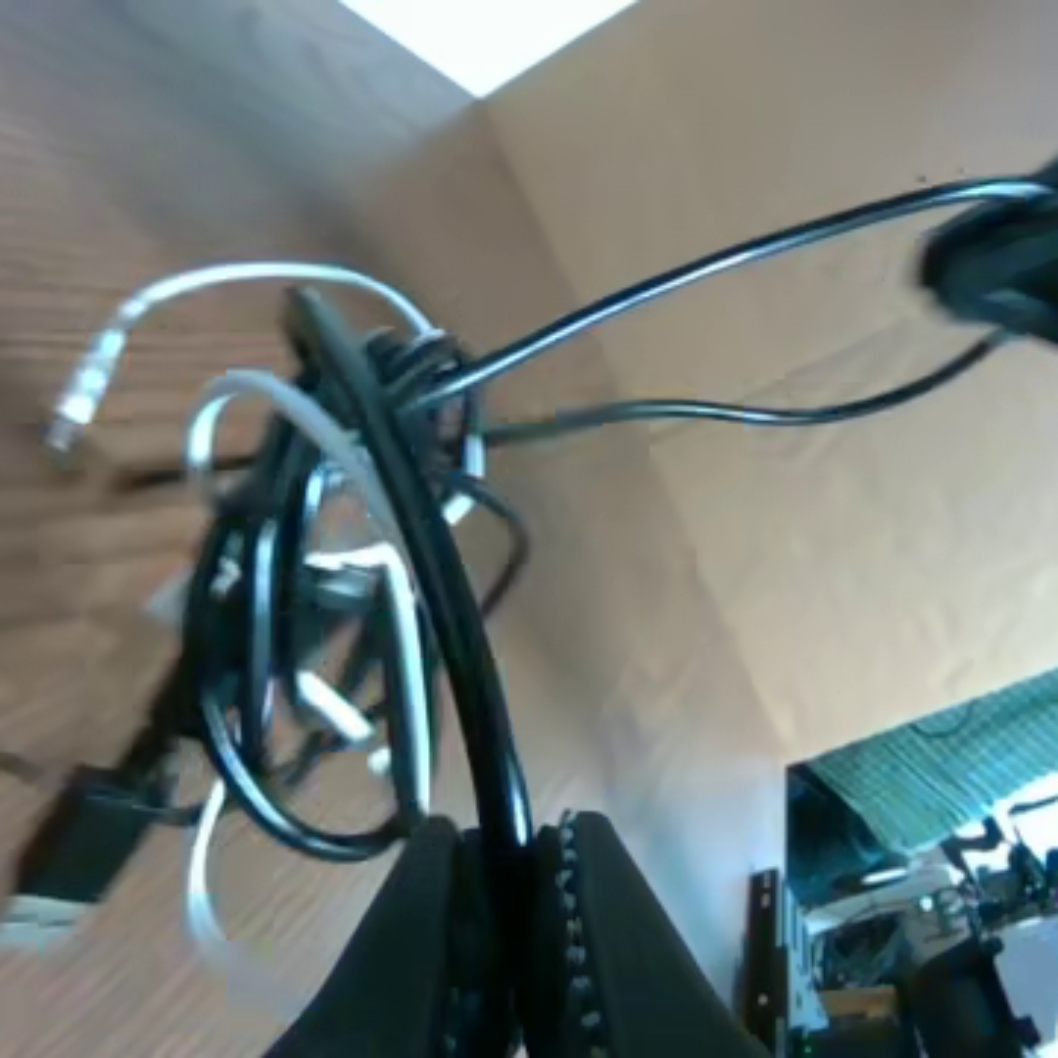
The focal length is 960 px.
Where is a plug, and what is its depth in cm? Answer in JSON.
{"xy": [86, 839], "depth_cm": 22.3}
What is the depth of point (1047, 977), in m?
0.49
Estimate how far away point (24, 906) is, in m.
0.20
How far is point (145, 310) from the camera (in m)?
0.33
